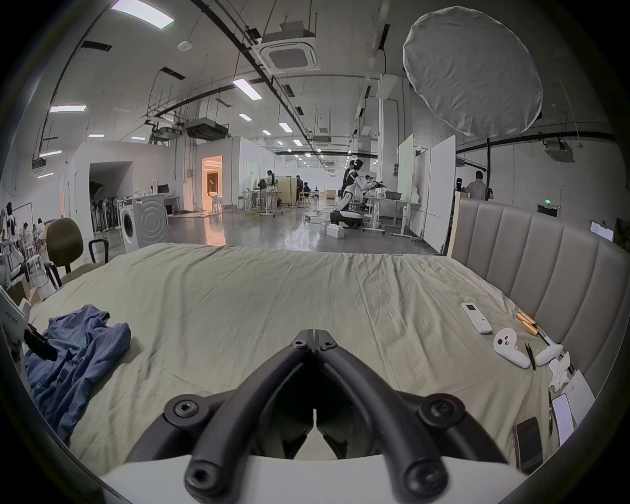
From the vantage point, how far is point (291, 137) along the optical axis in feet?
21.727

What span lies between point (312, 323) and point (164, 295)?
466 mm

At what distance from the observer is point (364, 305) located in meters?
0.496

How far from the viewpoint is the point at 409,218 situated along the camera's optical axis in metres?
3.891

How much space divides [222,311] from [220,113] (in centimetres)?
796.0

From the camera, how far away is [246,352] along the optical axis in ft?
1.043

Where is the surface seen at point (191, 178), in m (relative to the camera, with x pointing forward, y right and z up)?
(6.005, -4.947, 2.958)

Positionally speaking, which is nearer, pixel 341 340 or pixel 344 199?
pixel 341 340

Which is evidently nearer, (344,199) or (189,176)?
(344,199)

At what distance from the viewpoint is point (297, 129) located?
21.267 ft

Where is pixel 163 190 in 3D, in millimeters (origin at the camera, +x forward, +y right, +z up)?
(5370, -5882, 2408)

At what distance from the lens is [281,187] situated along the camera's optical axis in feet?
21.904

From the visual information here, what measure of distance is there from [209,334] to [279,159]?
761.2cm

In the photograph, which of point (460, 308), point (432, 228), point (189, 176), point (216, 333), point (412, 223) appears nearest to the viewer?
point (216, 333)

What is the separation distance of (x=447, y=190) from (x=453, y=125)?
5.646 ft

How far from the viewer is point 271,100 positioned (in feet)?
16.608

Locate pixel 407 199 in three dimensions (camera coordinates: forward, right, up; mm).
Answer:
(3349, 1852, 1070)

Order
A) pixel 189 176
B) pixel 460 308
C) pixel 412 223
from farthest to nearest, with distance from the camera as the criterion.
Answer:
pixel 189 176 > pixel 412 223 > pixel 460 308

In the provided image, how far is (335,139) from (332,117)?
38.30 inches

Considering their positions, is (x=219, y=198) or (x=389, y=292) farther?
(x=219, y=198)

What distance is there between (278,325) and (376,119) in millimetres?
7404

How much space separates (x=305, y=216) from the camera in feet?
16.472

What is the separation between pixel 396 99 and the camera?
13.960ft
